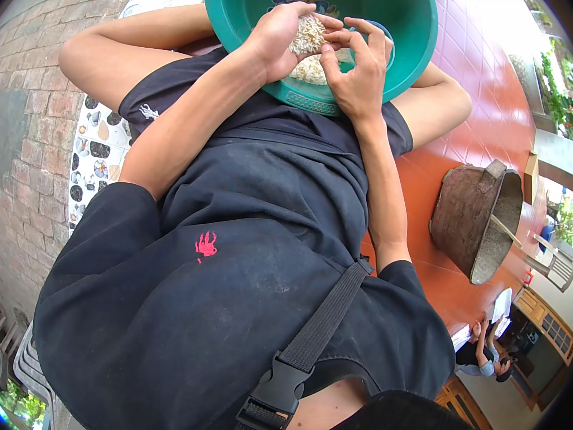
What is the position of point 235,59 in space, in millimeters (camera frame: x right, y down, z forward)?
(-48, -154, 174)

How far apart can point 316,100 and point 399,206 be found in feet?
0.687

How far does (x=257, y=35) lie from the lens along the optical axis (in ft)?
0.535

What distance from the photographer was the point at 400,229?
1.104 feet

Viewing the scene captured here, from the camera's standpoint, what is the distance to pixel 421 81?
0.325m

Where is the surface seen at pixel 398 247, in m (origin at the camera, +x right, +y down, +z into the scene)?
(0.191, 0.054, 0.338)

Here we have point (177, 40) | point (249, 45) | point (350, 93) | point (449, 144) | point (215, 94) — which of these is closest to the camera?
point (249, 45)

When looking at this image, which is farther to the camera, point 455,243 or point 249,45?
point 455,243

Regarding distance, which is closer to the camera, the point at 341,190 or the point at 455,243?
the point at 341,190

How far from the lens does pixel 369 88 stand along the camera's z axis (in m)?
0.220

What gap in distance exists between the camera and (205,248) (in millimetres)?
191

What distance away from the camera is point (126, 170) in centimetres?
22.3

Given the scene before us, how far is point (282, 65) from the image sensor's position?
0.671 feet

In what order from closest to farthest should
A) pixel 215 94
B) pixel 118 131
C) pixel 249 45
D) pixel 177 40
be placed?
1. pixel 249 45
2. pixel 215 94
3. pixel 177 40
4. pixel 118 131

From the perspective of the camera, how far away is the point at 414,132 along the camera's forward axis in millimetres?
330

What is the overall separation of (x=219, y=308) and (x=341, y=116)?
277 mm

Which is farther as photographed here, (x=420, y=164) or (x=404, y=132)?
(x=420, y=164)

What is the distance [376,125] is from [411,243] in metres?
0.462

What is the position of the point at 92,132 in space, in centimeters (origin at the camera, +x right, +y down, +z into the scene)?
(-54.8, -23.6, 41.0)

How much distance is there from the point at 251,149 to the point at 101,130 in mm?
534

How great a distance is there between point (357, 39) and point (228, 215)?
258 mm

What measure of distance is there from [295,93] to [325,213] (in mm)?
156

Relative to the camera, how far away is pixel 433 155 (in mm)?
498
